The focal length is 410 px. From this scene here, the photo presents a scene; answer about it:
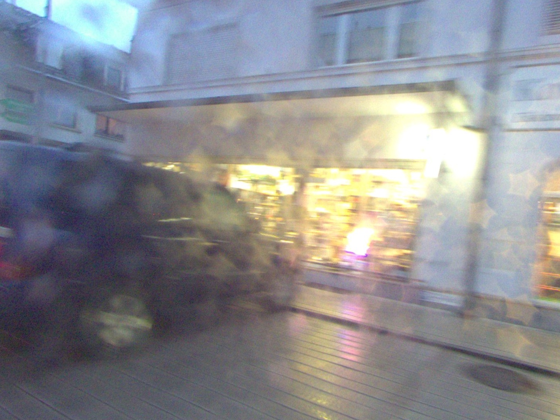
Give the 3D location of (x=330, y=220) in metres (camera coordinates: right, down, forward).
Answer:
(1.36, 0.27, 10.85)

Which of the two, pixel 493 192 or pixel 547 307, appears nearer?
pixel 547 307

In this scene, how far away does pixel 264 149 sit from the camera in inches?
388

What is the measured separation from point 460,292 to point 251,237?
13.3 ft

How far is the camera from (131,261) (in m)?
3.87

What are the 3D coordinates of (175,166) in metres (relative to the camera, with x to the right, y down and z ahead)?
(-3.02, -1.20, 12.39)

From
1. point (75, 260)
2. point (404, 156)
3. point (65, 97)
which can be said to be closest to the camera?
point (75, 260)

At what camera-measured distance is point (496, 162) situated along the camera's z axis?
688 cm

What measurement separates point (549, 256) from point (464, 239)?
1.77 metres

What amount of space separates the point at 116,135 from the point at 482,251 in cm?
2243

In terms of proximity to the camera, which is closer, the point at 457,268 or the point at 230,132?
the point at 457,268

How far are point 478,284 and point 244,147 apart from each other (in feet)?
20.1

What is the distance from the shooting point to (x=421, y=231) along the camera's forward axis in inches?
299

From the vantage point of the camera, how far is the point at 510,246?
6.65 meters

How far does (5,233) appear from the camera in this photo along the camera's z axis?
317cm

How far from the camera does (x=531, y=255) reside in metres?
6.46

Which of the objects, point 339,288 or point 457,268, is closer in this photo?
point 457,268

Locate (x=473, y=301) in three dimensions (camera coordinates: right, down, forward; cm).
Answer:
(339, 153, 676)

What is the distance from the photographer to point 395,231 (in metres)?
7.90

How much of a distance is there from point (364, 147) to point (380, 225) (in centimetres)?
159

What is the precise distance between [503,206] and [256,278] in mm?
4491

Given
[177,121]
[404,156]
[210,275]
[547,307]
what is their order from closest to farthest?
[210,275] < [547,307] < [404,156] < [177,121]

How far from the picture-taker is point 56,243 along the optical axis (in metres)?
3.33
